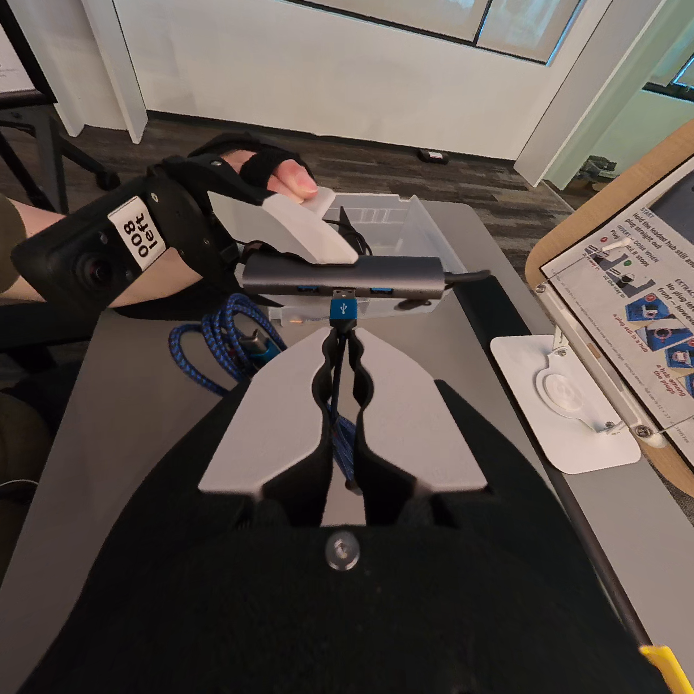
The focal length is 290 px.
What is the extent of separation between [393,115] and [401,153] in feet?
1.015

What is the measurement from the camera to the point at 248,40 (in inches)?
77.22

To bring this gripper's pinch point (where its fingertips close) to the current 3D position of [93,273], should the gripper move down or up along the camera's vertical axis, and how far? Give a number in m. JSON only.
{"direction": "up", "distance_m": 0.035}

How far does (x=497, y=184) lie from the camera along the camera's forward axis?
2.719 meters

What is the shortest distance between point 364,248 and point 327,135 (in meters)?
2.661

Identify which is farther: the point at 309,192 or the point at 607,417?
the point at 607,417

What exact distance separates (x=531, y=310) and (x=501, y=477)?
616 millimetres

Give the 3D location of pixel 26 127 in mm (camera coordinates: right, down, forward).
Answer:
(-1201, -821, 1090)

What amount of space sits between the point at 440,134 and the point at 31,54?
114.35 inches

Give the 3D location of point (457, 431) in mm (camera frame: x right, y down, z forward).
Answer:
(29, 23, 77)

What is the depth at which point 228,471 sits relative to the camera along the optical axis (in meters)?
0.067

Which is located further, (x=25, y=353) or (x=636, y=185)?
(x=25, y=353)

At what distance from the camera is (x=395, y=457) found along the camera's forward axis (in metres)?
0.071

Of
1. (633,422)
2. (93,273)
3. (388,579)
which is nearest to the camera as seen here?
(388,579)

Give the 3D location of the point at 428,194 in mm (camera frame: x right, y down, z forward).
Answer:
(654, -1232, 2348)

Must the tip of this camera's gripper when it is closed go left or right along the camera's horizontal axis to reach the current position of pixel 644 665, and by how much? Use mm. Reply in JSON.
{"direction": "right", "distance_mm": 44}

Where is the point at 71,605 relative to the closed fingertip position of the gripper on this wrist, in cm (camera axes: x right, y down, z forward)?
(-23.2, 22.5, 10.1)

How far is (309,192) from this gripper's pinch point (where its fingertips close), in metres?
0.089

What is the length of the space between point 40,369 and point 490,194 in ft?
9.988

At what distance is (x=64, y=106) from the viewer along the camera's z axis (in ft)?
5.937

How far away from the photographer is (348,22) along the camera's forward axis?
1.984 meters

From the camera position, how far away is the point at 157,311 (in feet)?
1.337

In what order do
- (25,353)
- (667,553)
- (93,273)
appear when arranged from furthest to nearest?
1. (25,353)
2. (667,553)
3. (93,273)

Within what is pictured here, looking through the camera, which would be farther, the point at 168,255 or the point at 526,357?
the point at 526,357

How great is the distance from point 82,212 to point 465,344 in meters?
0.485

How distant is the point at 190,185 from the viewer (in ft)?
0.558

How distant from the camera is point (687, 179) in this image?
29.5 centimetres
